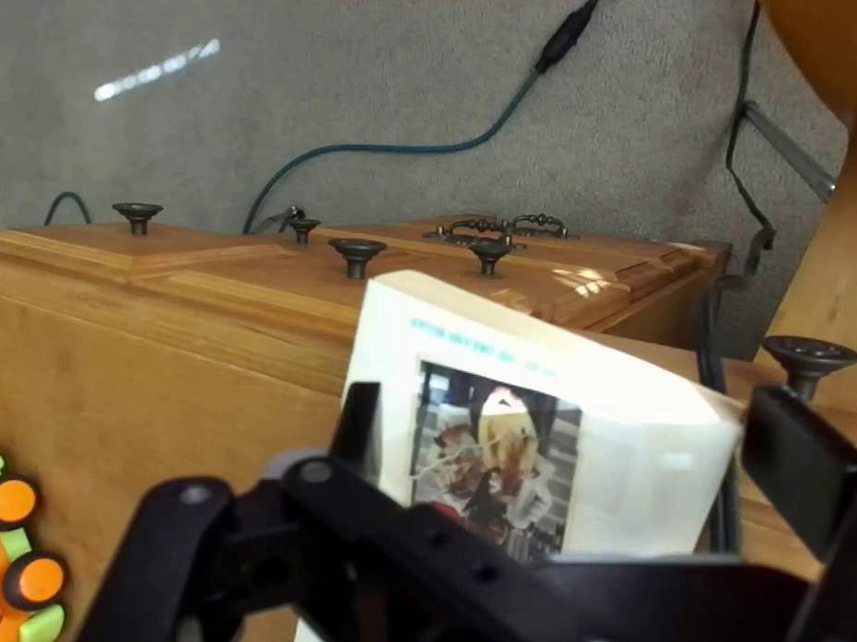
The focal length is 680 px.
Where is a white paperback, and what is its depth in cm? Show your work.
Pixel: (549, 438)
Endpoints: (348, 367), (708, 511)
Size in pixels = √((708 - 348)² + (511 - 367)²) = 388 px
Real size ≈ 10.2 cm
Distance = focal length × real size / size in pixels = 680 × 10.2 / 388 = 17.9 cm
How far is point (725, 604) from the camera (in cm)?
8.8
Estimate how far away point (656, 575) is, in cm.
9.3
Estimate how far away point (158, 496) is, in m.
0.106
